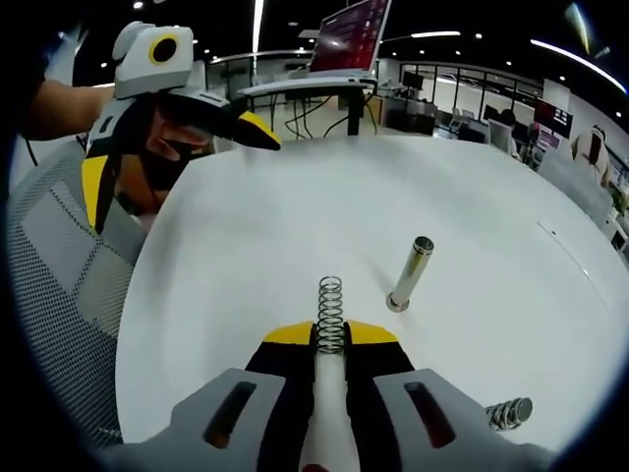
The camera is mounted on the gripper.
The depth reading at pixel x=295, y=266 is 16.2 centimeters.
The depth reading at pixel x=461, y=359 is 9.4 centimeters.
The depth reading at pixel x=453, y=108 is 370.5 centimeters.
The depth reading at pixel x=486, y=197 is 27.1 centimeters.
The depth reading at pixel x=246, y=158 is 37.4 centimeters.
